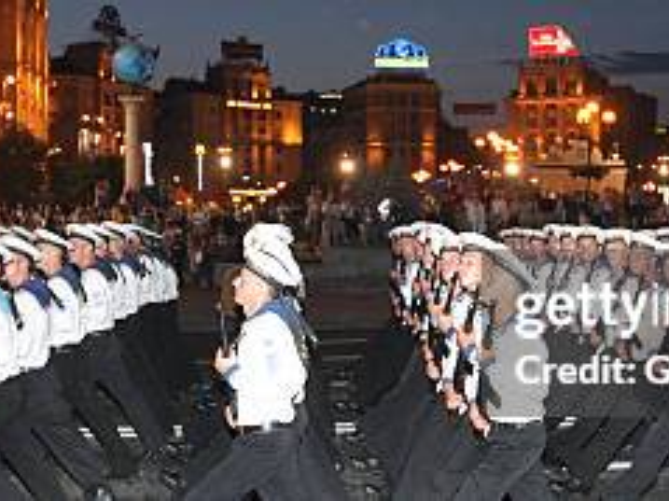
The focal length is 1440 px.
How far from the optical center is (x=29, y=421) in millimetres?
9061

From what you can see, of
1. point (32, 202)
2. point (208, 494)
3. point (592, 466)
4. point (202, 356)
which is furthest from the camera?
point (32, 202)

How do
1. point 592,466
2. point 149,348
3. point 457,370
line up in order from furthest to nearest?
point 149,348
point 592,466
point 457,370

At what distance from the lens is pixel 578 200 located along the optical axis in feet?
128

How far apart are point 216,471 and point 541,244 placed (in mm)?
7411

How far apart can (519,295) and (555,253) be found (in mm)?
5003

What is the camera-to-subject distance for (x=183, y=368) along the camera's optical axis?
15.2 meters

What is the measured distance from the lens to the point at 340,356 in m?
18.0

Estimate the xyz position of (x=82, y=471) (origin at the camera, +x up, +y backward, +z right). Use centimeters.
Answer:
(-147, -954, -167)

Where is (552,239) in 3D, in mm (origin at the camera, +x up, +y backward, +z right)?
(108, -13956, 2118)

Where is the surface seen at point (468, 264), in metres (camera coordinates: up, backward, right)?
(-0.08, -8.34, 0.78)

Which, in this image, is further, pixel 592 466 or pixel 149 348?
pixel 149 348

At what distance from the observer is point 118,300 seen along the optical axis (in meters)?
11.7

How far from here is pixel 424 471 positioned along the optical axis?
8448 millimetres

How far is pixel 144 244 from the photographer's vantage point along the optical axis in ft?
48.0

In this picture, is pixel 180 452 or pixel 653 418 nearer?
pixel 653 418

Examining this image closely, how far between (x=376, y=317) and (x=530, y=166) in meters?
29.5

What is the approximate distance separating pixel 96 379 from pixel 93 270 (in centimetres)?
100

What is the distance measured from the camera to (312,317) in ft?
77.5

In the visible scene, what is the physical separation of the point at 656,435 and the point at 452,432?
164 centimetres

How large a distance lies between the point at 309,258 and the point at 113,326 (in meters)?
21.0

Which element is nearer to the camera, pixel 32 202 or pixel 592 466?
pixel 592 466

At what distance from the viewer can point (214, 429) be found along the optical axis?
38.5 ft
